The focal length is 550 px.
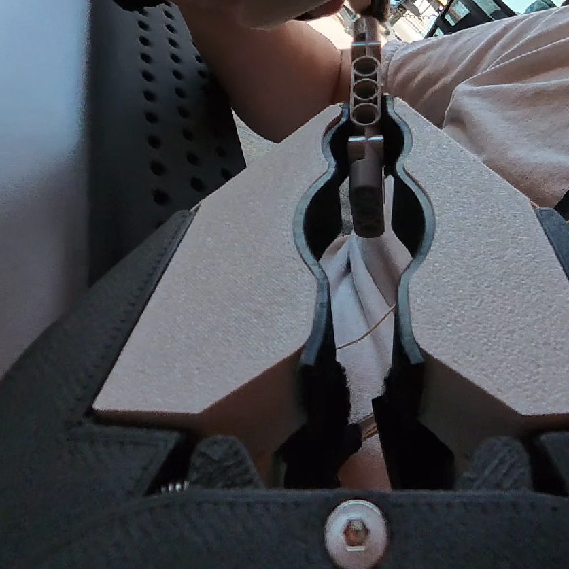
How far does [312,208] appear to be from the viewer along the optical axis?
9.7 cm

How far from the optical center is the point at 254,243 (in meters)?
0.092

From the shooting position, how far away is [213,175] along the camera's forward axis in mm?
324

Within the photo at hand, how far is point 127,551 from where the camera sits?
5.9 cm

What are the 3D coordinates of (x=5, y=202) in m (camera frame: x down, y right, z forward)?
(-0.040, -0.114, 0.250)

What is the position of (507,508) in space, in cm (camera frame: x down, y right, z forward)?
(2.0, 2.2, 5.6)

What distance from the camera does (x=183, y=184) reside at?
0.298 meters

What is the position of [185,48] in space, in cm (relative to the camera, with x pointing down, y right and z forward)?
(-18.1, -7.4, 39.7)

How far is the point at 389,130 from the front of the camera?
0.117 m

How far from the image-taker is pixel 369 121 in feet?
0.402

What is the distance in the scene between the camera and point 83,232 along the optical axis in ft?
0.876

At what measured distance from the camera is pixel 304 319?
0.261ft
